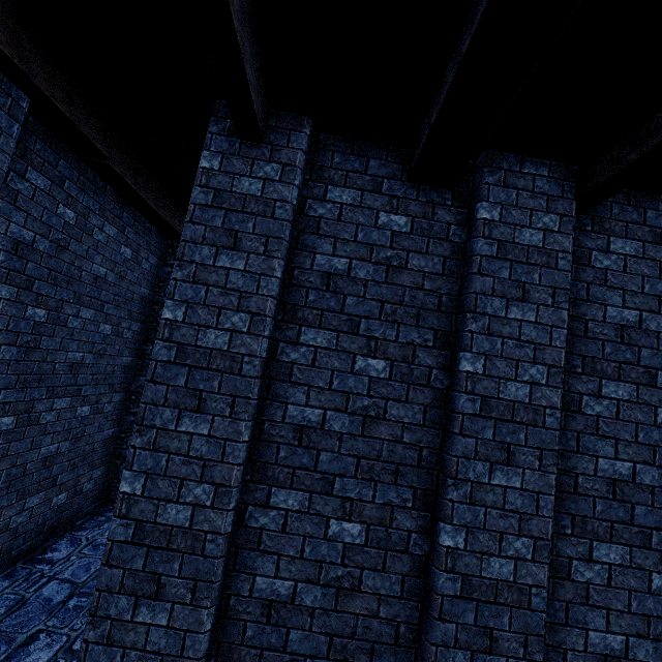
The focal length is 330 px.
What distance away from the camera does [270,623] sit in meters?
2.87

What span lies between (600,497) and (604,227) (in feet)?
8.87

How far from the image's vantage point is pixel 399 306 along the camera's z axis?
3.29 meters

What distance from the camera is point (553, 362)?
3.06 metres

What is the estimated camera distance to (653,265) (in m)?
3.45

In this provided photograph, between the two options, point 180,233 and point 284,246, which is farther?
point 180,233

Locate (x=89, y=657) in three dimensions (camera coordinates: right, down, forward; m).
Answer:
(-1.90, 2.57, 2.61)

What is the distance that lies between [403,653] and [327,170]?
456 centimetres

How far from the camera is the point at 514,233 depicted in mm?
3221

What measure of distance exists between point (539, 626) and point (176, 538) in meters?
3.11

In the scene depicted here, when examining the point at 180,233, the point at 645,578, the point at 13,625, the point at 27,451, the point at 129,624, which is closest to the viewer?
the point at 129,624

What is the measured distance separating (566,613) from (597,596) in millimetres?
331

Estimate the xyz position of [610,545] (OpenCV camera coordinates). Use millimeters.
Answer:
(2585, 1983, 3059)

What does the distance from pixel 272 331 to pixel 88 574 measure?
508 centimetres

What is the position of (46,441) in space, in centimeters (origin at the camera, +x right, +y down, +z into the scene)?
(-445, 172, 517)

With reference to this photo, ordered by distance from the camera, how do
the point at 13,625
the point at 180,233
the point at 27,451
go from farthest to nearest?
the point at 180,233 > the point at 27,451 > the point at 13,625

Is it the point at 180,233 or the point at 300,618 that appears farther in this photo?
the point at 180,233

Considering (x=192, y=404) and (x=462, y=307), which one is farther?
(x=462, y=307)

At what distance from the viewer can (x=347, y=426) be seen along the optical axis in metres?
3.11

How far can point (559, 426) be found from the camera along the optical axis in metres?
2.99

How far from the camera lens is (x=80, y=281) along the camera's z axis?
5.30 metres

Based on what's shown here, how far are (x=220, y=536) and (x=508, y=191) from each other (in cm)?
412

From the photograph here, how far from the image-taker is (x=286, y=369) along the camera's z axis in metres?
3.16
